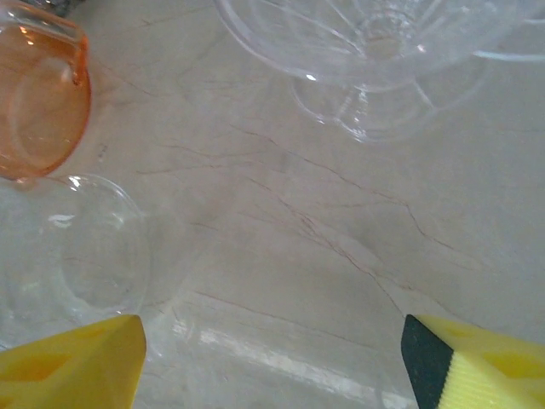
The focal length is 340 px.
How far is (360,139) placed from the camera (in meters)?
0.167

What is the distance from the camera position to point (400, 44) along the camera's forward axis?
0.164m

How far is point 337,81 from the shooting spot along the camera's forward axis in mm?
173

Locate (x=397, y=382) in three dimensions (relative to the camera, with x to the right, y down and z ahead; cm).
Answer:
(5.9, 8.1, 15.2)

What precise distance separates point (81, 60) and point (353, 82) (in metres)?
0.153

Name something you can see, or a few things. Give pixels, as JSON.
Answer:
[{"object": "clear glass vessel", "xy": [77, 256]}]

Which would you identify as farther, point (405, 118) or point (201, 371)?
point (201, 371)

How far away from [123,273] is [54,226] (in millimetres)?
68

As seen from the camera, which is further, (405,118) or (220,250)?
(220,250)

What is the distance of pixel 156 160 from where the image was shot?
0.679ft

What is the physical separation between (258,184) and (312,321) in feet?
0.251

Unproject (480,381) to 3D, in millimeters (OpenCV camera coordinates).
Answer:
(39, 32, 61)

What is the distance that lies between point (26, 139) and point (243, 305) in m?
0.208

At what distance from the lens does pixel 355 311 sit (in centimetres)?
16.1

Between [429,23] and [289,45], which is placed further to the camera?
[289,45]

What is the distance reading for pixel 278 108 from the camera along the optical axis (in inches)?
7.19

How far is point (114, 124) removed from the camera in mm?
221

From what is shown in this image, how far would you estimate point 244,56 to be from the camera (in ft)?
0.631
